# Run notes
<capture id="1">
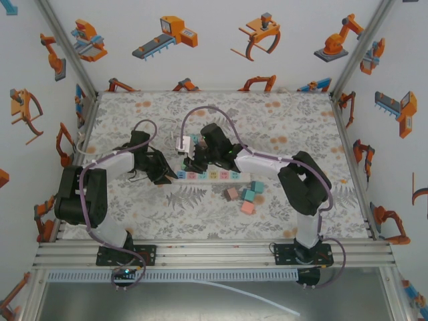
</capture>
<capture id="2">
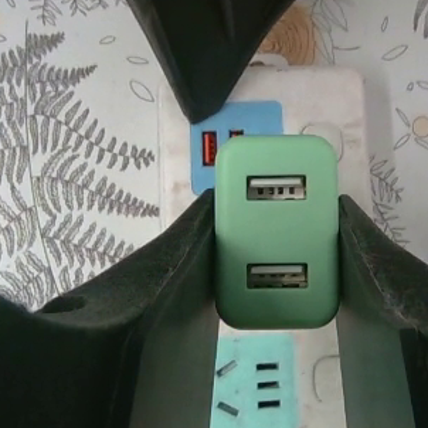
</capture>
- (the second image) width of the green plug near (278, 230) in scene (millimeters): 27
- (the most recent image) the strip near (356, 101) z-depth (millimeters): 212
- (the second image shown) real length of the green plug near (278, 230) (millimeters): 41
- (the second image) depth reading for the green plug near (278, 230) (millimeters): 117
